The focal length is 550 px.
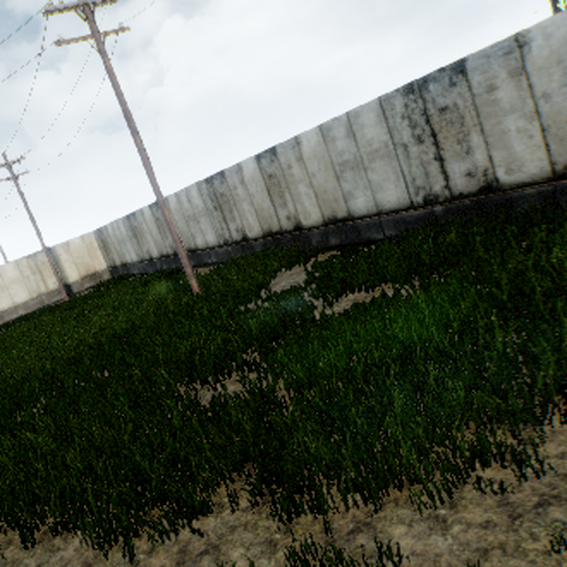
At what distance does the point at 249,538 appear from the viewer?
4.94 m

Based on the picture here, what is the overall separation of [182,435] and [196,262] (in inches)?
783

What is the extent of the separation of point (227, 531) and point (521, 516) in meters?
2.52

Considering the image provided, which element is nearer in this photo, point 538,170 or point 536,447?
point 536,447

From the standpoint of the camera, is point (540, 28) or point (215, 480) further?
point (540, 28)

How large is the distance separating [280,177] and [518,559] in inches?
623

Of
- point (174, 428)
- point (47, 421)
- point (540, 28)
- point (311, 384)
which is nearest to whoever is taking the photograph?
point (174, 428)

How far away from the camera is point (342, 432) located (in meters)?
5.65

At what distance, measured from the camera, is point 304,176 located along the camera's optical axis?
17.7 metres

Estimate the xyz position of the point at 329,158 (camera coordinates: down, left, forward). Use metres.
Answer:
(-3.65, -1.23, 16.52)

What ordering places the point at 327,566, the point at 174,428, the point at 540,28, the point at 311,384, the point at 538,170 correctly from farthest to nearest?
1. the point at 538,170
2. the point at 540,28
3. the point at 311,384
4. the point at 174,428
5. the point at 327,566

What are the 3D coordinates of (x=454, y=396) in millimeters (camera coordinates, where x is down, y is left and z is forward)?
(1133, -1670, 5738)

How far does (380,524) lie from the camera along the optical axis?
182 inches

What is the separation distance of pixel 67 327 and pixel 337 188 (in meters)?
11.2

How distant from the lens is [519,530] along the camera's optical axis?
4134mm

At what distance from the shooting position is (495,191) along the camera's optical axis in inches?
506

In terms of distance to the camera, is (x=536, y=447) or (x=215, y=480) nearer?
(x=536, y=447)

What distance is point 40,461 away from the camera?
726 cm

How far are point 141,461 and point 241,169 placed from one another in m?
15.2

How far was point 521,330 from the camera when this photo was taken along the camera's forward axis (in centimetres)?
722

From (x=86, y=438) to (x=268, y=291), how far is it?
7.39m

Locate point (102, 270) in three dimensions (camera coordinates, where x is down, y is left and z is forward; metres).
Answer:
(-0.93, 13.34, 38.74)

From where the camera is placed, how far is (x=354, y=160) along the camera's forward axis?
15745 mm
